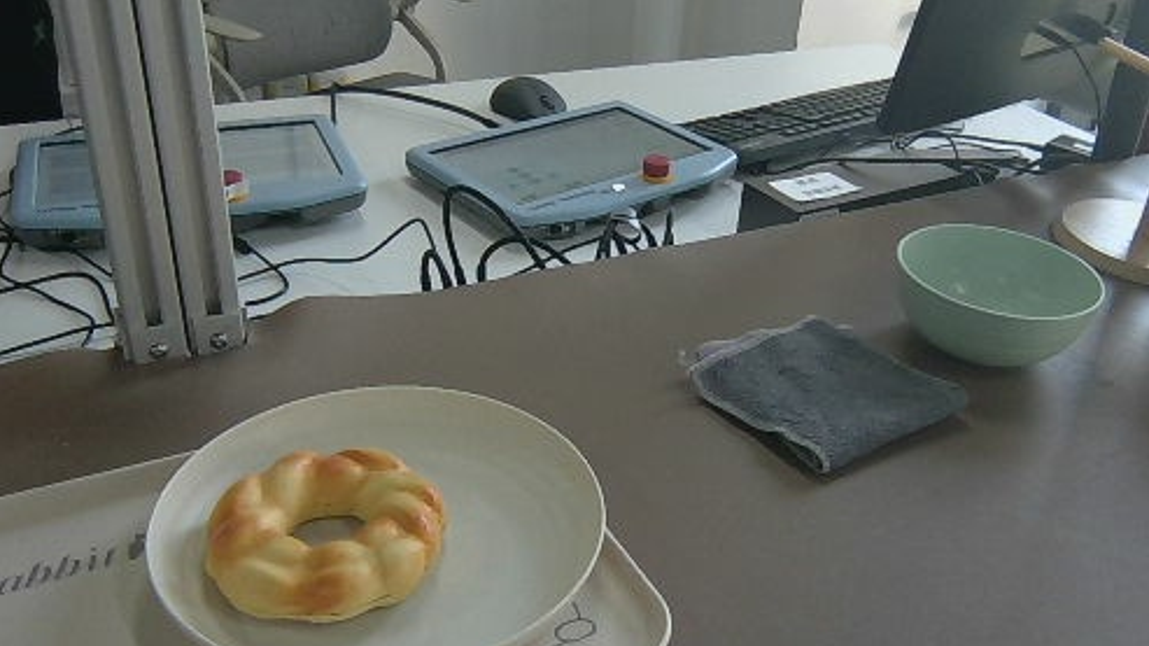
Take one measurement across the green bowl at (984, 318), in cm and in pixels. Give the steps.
Actual size ≈ 13.5 cm
Opposite edges: (900, 295), (1103, 295)
Size in the image = 1103 − 900 = 203 px
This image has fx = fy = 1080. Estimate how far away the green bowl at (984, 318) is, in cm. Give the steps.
Depth = focal length × actual size / size in the image = 1080 × 13.5 / 203 = 71.8 cm
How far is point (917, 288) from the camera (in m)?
0.716
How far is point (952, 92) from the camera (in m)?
1.078
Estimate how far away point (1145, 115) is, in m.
1.155
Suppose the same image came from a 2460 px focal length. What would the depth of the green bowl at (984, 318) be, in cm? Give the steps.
Depth = focal length × actual size / size in the image = 2460 × 13.5 / 203 = 163.6 cm
